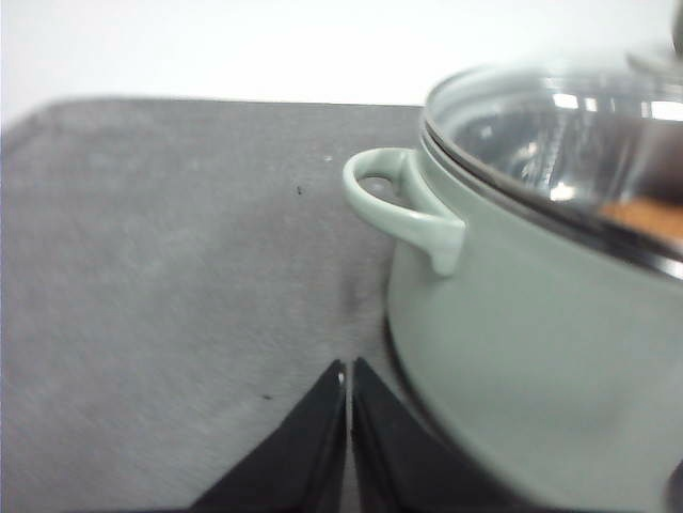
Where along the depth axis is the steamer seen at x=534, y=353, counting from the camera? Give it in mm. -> 172 mm
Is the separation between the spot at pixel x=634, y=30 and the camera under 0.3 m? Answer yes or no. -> no
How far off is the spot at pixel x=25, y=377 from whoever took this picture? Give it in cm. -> 26.6 cm
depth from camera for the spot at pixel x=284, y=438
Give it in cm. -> 8.7 cm
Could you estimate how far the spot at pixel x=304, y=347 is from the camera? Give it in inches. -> 11.7 in
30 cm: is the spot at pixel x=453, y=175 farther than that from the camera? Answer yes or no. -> no
